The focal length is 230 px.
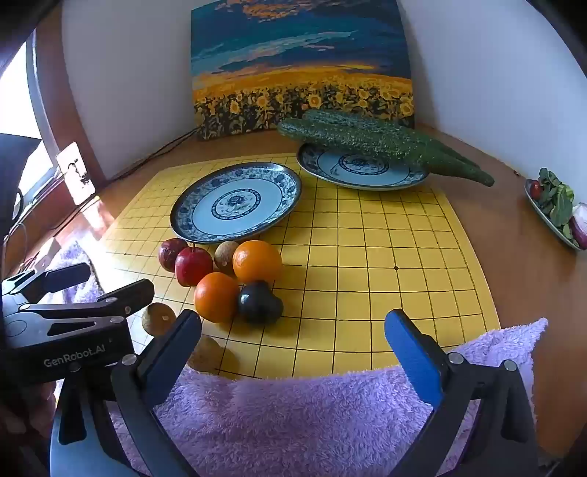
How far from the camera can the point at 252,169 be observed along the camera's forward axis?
0.918 ft

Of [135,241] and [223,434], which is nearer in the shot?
[223,434]

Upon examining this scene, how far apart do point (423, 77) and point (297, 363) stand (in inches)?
23.54

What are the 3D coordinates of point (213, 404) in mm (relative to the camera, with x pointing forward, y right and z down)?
(91, -42, 82)

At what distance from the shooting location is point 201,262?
15.7 centimetres

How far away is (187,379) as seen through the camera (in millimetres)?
104

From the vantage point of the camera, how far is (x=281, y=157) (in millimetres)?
318

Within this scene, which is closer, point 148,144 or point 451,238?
point 451,238

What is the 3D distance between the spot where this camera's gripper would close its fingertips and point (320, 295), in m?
0.03

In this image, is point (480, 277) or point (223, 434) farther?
point (480, 277)

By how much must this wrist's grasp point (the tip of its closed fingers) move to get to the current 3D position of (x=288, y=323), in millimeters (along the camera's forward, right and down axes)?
(16, -5, 15)

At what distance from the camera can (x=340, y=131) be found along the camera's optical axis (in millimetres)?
251

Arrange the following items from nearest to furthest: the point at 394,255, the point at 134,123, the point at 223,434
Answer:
the point at 223,434
the point at 394,255
the point at 134,123

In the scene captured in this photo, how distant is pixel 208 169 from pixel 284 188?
6.20 inches

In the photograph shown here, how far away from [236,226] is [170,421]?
0.573 feet

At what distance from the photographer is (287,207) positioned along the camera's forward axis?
0.702 feet

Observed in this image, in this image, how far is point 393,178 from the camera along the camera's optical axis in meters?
0.24

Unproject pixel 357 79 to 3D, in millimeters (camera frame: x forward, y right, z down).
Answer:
(359, 129, -346)

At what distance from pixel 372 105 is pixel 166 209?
16.92 inches

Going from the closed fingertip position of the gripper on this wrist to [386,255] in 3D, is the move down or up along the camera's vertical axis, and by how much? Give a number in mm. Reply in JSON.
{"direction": "up", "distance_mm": 29}

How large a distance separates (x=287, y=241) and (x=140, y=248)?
0.17 metres

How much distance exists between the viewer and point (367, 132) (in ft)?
0.79

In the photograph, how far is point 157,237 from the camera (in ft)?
0.73

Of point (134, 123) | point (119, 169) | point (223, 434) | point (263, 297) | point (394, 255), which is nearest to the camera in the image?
point (223, 434)

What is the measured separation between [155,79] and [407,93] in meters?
0.60

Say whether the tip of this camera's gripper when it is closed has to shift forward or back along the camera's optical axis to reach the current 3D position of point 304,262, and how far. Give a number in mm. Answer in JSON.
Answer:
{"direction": "forward", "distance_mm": 50}

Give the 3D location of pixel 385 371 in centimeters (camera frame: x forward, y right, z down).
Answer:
(10.3, 5.0, 6.9)
